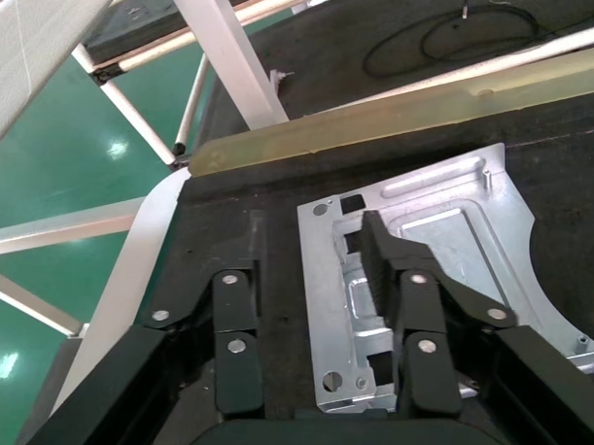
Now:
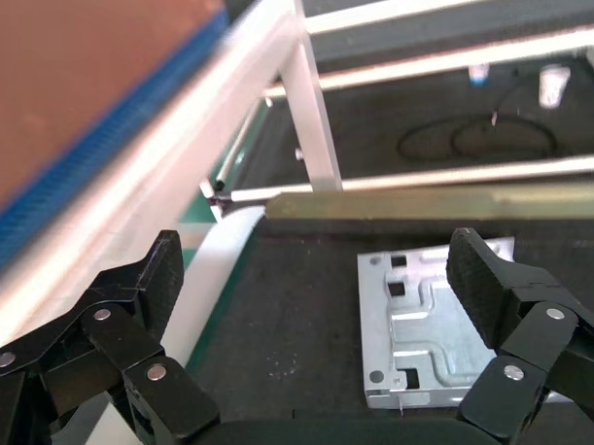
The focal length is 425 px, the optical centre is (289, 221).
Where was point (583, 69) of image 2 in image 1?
out of view
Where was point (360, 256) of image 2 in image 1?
[300, 208]
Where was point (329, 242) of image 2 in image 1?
[267, 194]
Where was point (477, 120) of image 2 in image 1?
[447, 19]
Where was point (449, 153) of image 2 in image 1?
[421, 61]
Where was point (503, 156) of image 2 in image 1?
[480, 53]
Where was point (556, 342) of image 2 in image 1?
on the gripper
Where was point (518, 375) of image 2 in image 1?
on the gripper
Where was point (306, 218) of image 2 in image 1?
[238, 168]
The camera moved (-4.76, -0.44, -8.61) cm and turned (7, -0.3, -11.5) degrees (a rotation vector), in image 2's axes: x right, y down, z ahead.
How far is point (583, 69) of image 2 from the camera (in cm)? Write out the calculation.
In image 1: out of view, so can't triangulate
Estimated depth ≈ 123.3 cm
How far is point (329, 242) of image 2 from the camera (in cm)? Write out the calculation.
In image 1: (267, 194)
Lens distortion: small
With the camera's turn undone = (267, 194) rotated by (-7, 0.3, 11.5) degrees = (270, 242)
Parallax in x = 270 - 329 = -59 px
Pixels from centre = 270 - 289 = -19 px
Depth = (focal length × move right - pixels from centre × move ahead) / parallax = (425 × (-4.76) - (-19) × (-8.61)) / (-59) = (-2023 - 163.59) / (-59) = -2186.59 / (-59) = 37.1 cm
